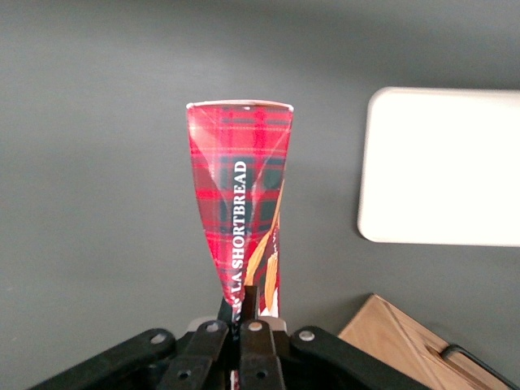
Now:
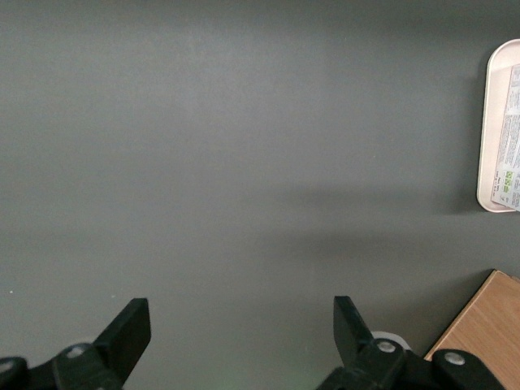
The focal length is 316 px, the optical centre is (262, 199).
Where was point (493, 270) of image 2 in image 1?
[372, 294]
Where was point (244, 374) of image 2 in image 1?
hidden
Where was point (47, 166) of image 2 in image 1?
out of view
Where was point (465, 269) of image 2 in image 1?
[347, 291]
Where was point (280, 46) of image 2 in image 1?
[183, 67]
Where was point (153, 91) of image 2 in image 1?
[59, 95]
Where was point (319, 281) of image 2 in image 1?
[212, 291]
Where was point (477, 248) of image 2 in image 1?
[358, 273]
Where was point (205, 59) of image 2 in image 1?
[111, 71]
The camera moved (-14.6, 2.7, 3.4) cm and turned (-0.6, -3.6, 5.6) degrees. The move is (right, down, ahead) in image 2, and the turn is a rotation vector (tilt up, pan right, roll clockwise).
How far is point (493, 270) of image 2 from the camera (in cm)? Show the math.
In image 1: (372, 294)
Lens distortion: small
Corrected for the turn = (372, 294) rotated by (0.6, 3.6, -5.6) degrees = (403, 280)
Shift in x = 403 - 493 = -90 px
Pixels from centre = 403 - 262 = 141 px
Depth = (focal length · move right - pixels from centre · move ahead) / shift = (316 · (-14.6) - 141 · 3.4) / (-90) = (-4613.6 - 479.4) / (-90) = -5093 / (-90) = 56.6 cm
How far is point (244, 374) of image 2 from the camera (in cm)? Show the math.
In image 1: hidden, so can't triangulate
Depth by eye ≈ 64.6 cm
